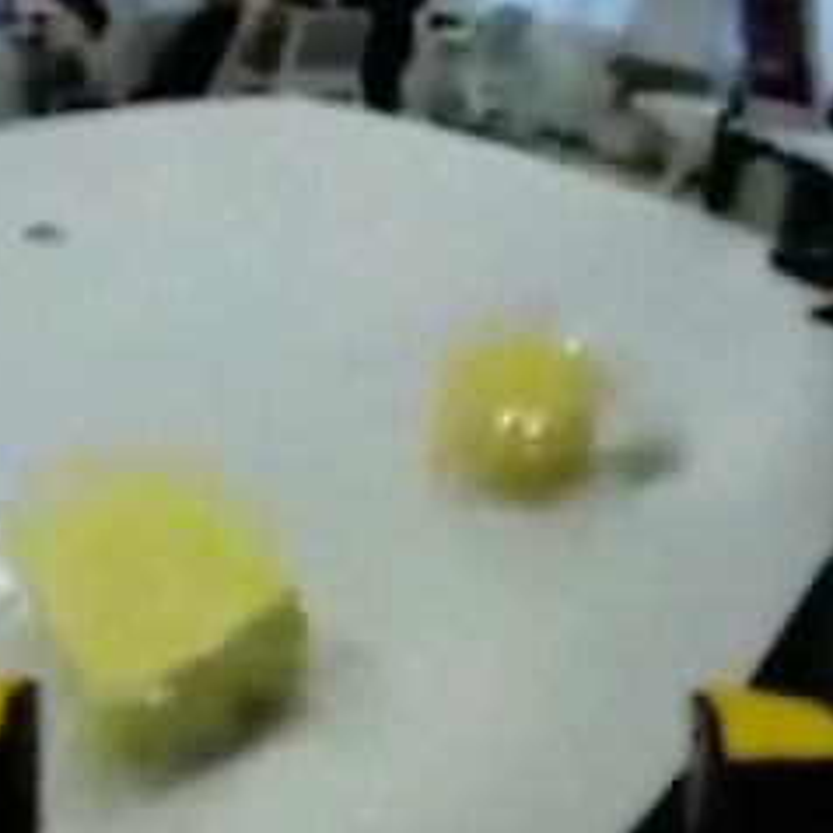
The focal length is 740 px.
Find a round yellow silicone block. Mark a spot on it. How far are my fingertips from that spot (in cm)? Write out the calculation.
Where the fingertips would meet: at (353, 634), depth ≈ 12.4 cm
Round yellow silicone block: at (519, 390), depth ≈ 33.0 cm
Ahead = object depth - fingertip depth = 33.0 - 12.4 = 20.6 cm
Right of the fingertips ≈ 7.2 cm
Down from the fingertips ≈ -3.3 cm
Straight-line distance = √(ahead² + right² + down²) = √(20.6² + 7.2² + (-3.3)²) = 22.1 cm
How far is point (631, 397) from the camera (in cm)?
41.2
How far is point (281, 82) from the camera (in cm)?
295.2
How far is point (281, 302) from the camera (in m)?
0.49
